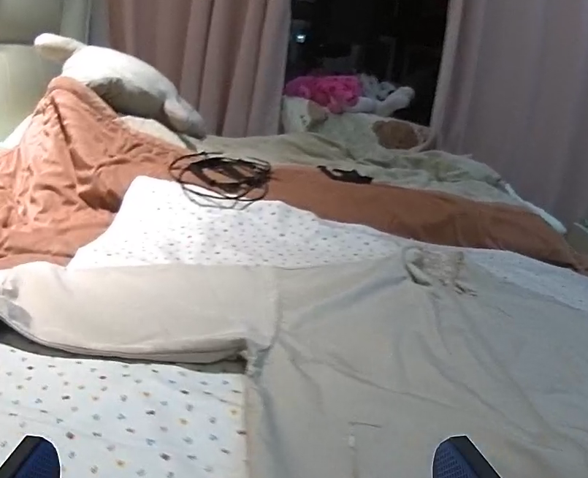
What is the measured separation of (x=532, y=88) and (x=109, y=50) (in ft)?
5.254

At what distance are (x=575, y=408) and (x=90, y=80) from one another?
1140 millimetres

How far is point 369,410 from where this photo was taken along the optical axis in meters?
0.412

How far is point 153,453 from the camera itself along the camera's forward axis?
12.59 inches

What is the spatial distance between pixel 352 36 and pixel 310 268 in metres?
1.676

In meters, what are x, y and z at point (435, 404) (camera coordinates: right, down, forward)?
(0.154, 0.169, 0.437)

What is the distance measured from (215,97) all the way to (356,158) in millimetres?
635

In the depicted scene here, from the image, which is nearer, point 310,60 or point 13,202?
point 13,202

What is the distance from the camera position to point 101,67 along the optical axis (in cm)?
102.7

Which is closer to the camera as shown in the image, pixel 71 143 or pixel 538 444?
pixel 538 444

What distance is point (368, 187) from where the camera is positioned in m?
1.051

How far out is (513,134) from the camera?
1717mm

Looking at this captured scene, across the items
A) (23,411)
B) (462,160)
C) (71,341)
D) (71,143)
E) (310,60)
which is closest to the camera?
(23,411)

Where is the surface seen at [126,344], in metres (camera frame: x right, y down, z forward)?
(-0.184, 0.114, 0.462)

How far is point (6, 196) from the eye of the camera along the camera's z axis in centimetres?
80.4

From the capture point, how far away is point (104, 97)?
1.019 meters

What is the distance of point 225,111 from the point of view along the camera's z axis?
173.2 centimetres

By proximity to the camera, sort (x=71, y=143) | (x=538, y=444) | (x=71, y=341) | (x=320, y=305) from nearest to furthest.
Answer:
(x=538, y=444), (x=71, y=341), (x=320, y=305), (x=71, y=143)

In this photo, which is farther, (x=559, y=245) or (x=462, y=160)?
(x=462, y=160)

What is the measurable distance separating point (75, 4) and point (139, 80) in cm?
79.7

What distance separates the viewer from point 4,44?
1128mm

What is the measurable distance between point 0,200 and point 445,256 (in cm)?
90.2

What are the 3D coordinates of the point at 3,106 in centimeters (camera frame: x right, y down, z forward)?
(-81.6, -42.0, 106.8)
